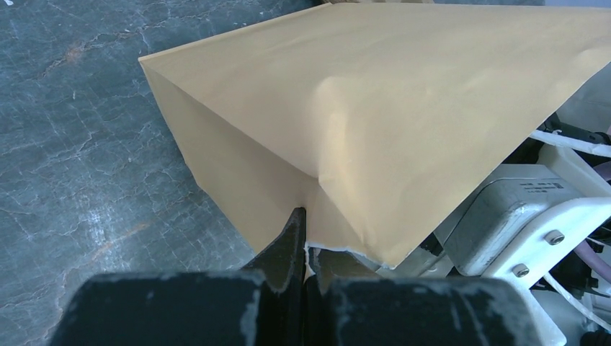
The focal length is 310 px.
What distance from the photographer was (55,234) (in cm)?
27.1

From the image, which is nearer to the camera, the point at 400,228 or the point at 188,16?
the point at 400,228

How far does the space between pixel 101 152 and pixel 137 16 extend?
5.40 inches

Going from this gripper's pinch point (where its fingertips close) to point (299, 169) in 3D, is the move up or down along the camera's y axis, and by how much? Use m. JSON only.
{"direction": "up", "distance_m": 0.020}

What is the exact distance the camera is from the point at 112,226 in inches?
11.42

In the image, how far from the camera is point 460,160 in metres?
0.108

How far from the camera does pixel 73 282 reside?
27.6cm

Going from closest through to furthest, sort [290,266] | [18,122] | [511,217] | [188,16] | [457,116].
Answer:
1. [290,266]
2. [511,217]
3. [457,116]
4. [18,122]
5. [188,16]

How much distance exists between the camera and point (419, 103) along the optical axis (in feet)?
0.442

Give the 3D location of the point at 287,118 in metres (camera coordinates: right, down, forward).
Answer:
(-0.011, -0.025, 0.140)

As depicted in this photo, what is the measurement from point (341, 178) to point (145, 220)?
26.4 centimetres

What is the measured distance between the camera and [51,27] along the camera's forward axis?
0.272 m

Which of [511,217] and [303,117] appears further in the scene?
[303,117]

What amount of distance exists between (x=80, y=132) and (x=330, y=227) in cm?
28.3

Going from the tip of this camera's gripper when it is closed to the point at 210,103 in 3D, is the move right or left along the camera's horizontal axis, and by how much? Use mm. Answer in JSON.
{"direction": "left", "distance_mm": 51}

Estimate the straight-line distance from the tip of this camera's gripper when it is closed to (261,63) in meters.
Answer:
0.098

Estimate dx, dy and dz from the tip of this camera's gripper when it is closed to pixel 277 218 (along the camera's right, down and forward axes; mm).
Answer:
(-15, 4, 11)

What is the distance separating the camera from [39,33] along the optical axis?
0.878ft

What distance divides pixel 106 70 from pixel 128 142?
0.228ft

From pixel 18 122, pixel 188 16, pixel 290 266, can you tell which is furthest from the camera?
pixel 188 16

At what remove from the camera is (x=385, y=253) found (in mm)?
86

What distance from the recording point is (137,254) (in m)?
0.299

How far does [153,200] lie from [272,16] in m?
0.248

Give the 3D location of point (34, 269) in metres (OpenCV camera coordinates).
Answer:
(-0.236, 0.081, 0.264)

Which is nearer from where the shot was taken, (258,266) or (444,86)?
(258,266)

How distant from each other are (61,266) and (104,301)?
0.319 m

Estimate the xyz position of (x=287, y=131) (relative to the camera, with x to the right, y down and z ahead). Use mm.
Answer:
(-10, -18, 134)
